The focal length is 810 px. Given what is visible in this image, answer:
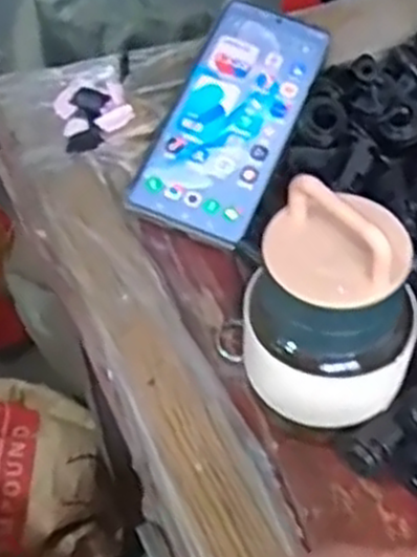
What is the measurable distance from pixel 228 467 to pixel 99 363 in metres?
0.090

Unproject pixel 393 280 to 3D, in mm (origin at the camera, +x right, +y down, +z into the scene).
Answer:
(73, 1, 314)

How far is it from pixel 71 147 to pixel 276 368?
0.695 ft

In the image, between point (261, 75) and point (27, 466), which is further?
point (27, 466)

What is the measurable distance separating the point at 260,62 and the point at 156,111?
7.2 centimetres

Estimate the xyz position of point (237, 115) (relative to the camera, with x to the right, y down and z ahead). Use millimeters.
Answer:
(18, -99, 487)

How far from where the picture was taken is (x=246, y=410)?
0.408m

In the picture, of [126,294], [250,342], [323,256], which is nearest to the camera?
[323,256]

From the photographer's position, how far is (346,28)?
21.36 inches

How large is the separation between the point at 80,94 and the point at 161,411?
0.233 m

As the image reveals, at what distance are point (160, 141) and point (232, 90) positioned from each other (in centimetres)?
5.5

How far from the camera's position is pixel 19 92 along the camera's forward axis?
1.751ft

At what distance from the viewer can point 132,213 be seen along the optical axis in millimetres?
470

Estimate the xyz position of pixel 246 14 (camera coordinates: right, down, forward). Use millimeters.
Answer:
(25, -168, 511)

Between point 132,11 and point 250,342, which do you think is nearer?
point 250,342

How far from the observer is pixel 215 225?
1.528ft

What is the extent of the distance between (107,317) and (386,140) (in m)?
0.189

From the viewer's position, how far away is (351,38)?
0.541 meters

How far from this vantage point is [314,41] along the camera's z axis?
50.5 centimetres

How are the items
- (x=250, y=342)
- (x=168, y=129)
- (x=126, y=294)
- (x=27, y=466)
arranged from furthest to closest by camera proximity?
(x=27, y=466) > (x=168, y=129) > (x=126, y=294) > (x=250, y=342)

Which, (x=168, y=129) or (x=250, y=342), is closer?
(x=250, y=342)

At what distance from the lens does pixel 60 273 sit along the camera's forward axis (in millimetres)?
449

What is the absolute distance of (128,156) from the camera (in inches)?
19.86
